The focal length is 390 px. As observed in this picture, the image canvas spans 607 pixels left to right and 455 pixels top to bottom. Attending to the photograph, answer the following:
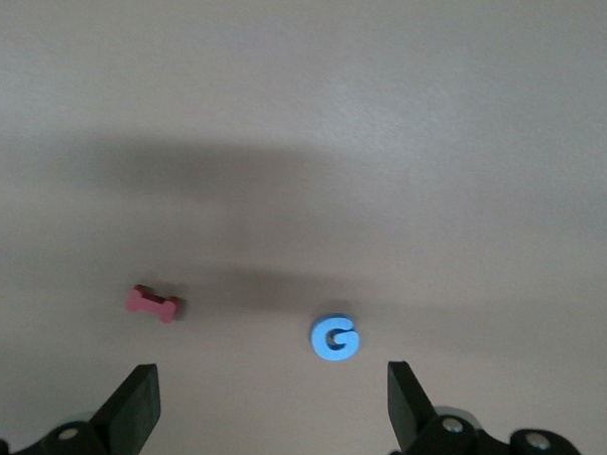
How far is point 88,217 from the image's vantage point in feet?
0.83

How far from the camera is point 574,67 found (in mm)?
235

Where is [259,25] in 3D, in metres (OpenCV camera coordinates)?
(-0.026, -0.120, 0.229)

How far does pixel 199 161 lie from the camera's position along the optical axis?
0.807 feet

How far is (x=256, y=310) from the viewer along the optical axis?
26.6cm

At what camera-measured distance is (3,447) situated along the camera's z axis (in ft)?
0.32

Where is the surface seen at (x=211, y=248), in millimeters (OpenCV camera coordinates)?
(-61, 14, 257)

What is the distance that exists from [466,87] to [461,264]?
0.370 feet

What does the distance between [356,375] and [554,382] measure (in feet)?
0.46

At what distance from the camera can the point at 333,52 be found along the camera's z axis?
233 mm

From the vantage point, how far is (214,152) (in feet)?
0.80

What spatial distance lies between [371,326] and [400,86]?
158 mm

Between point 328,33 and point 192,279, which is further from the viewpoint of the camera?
point 192,279

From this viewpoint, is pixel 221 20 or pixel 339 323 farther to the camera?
pixel 339 323

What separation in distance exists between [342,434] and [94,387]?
183 millimetres

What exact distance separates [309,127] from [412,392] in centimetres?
16.8

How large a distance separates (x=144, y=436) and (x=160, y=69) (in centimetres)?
19.9

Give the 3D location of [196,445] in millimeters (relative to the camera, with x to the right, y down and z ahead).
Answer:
(-80, 162, 287)

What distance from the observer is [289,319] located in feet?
0.88

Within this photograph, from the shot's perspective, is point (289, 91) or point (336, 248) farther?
point (336, 248)

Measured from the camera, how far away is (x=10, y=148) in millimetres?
244
